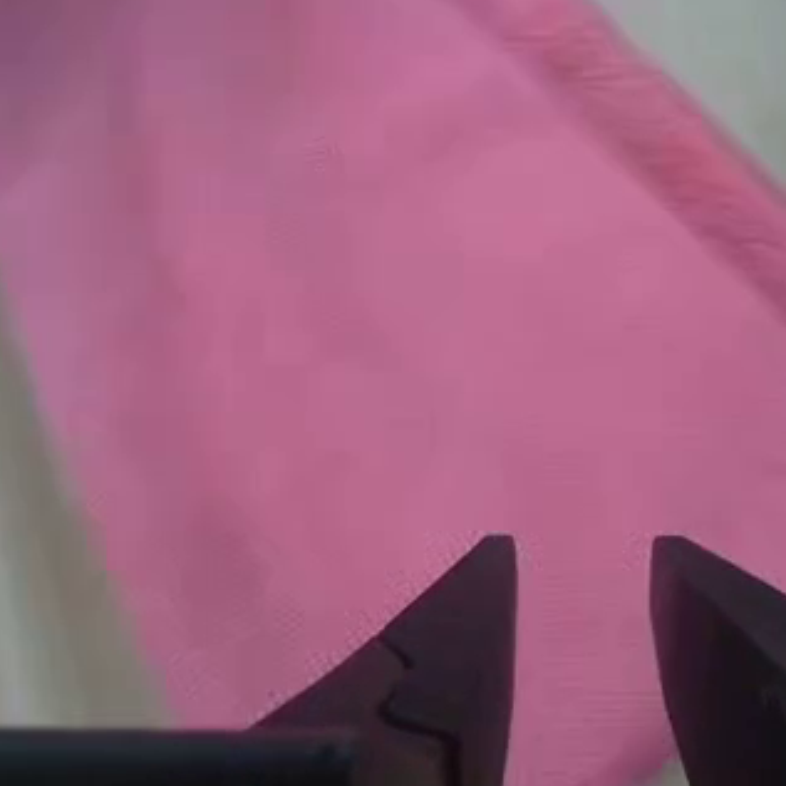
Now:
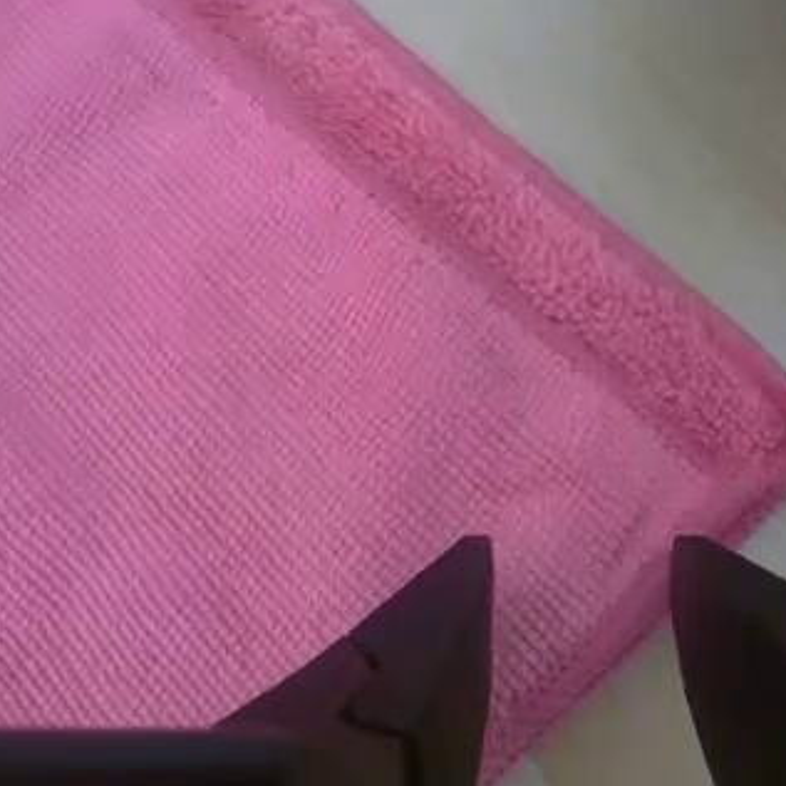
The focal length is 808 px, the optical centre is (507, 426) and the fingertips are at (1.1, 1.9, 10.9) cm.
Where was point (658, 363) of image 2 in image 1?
out of view
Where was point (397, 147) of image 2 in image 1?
[703, 192]
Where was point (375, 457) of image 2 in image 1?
[680, 428]
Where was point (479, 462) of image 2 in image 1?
[767, 444]
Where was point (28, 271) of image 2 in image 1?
[396, 242]
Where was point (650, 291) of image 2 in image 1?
out of view
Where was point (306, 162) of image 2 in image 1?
[624, 196]
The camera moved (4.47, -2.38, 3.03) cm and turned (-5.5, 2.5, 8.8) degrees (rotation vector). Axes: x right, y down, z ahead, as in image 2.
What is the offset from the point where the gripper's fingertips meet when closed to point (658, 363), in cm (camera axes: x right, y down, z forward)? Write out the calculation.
Match in image 1: out of view, so can't triangulate
Depth by eye ≈ 12.4 cm
Right of the camera = (x − centre x) × depth / focal length = (658 − 507) × 12.4 / 808 = 2.3 cm
Down from the camera = (y − centre y) × depth / focal length = (363 − 426) × 12.4 / 808 = -1.0 cm
From the fingertips = (right, down, depth) − fingertips = (2.3, -1.0, 12.4) − (1.1, 1.9, 10.9) = (1.2, -2.9, 1.5) cm
Would closing now pinch that exact spot? no
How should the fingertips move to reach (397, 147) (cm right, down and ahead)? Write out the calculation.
Match in image 1: (703, 192)
Lens distortion: small
With the camera's turn undone = (703, 192) rotated by (5.5, -2.5, -8.8) degrees = (627, 82)
Shift in x = 627 − 397 = 230 px
Pixels from centre = 627 − 507 = 120 px
Depth = (focal length × move right − pixels from centre × move ahead) / shift = (808 × 4.47 − 120 × 3.03) / 230 = (3611.76 − 363.6) / 230 = 3248.16 / 230 = 14.1 cm
Right of the camera = (x − centre x) × depth / focal length = (397 − 507) × 14.1 / 808 = -1.9 cm
Down from the camera = (y − centre y) × depth / focal length = (147 − 426) × 14.1 / 808 = -4.9 cm
From the fingertips = (right, down, depth) − fingertips = (-1.9, -4.9, 14.1) − (1.1, 1.9, 10.9) = (-3.0, -6.8, 3.2) cm
Would closing now pinch that exact spot? no
